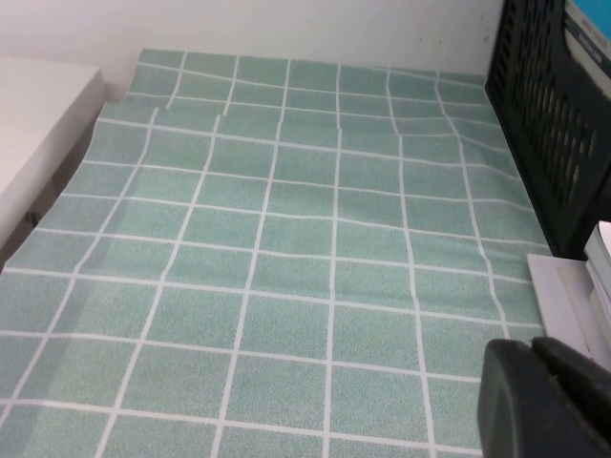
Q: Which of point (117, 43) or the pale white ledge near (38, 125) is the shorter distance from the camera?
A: pale white ledge near (38, 125)
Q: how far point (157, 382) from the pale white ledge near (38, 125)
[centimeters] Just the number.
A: 30.5
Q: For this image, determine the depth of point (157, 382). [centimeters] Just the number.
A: 30.0
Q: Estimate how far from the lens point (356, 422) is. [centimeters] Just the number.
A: 29.0
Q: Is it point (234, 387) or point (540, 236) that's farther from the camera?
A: point (540, 236)
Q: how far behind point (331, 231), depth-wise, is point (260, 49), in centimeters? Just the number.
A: 21.3
